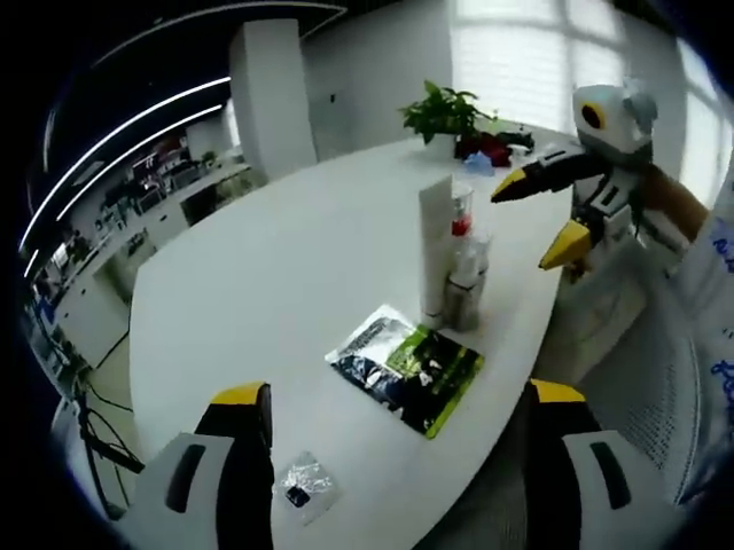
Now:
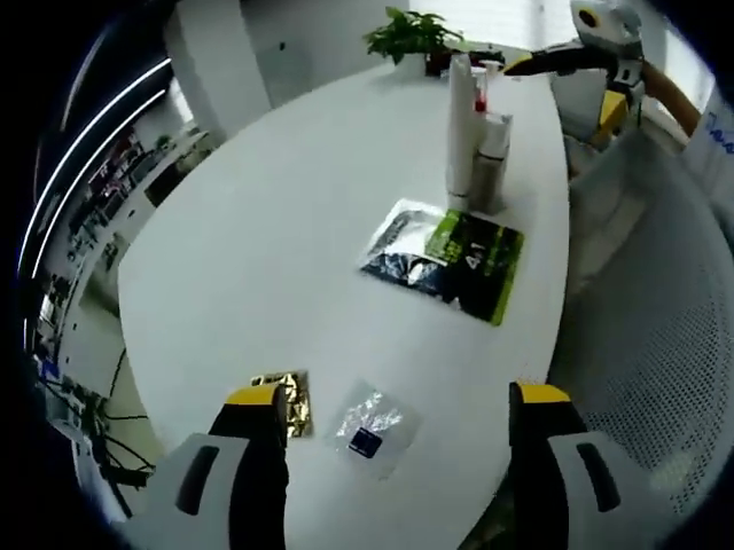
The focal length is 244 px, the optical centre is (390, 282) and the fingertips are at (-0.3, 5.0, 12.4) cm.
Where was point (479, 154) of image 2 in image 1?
[449, 281]
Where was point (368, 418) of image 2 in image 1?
[306, 479]
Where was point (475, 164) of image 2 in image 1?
[446, 288]
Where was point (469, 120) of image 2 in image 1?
[441, 249]
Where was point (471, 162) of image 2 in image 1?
[443, 285]
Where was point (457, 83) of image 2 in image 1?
[427, 211]
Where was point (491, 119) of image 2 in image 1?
[463, 249]
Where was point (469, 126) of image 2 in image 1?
[440, 254]
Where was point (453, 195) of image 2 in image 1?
[425, 313]
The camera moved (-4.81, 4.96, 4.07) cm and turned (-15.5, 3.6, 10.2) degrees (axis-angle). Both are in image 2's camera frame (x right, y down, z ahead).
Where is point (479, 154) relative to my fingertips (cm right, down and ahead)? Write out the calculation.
Same point in image 1: (449, 281)
Lens distortion: too large to triangulate
Depth by eye ~ 20.5 cm
Right of the camera ~ 8.9 cm
Down from the camera ~ -12.7 cm
From the fingertips = (right, down, depth) - fingertips = (8.9, -12.7, 20.5) - (-0.3, 5.0, 12.4) = (9.2, -17.7, 8.1) cm
Between the fingers? no
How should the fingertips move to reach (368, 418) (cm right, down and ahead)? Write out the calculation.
Same point in image 1: (306, 479)
Lens distortion: too large to triangulate
Depth by eye ~ 17.6 cm
Right of the camera ~ -1.8 cm
Down from the camera ~ 11.1 cm
From the fingertips = (right, down, depth) - fingertips = (-1.8, 11.1, 17.6) - (-0.3, 5.0, 12.4) = (-1.5, 6.1, 5.2) cm
Between the fingers? no
